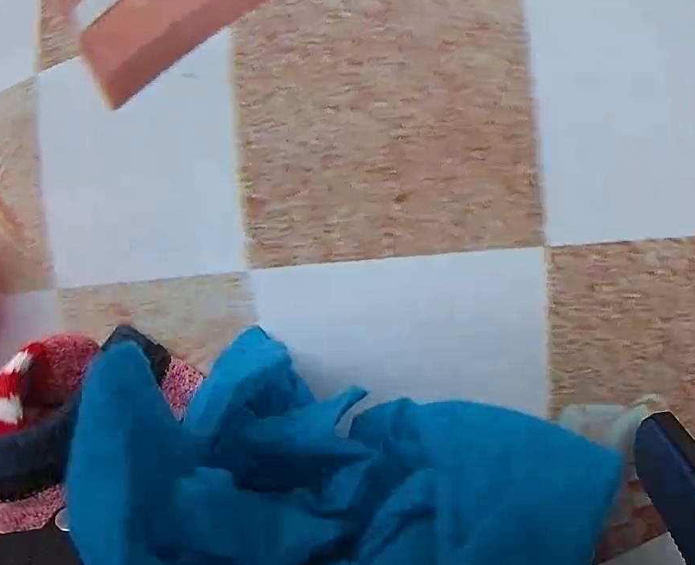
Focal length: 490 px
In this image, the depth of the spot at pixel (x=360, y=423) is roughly 11.2 cm.
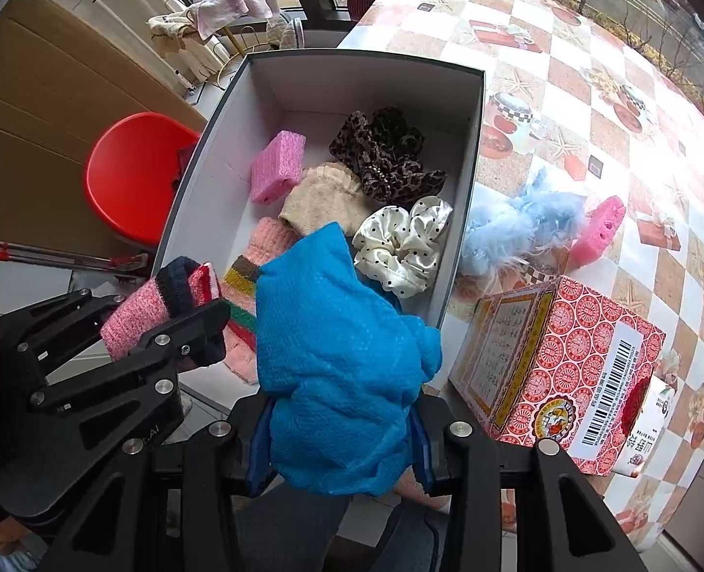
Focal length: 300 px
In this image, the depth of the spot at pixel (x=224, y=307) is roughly 14.7 cm.
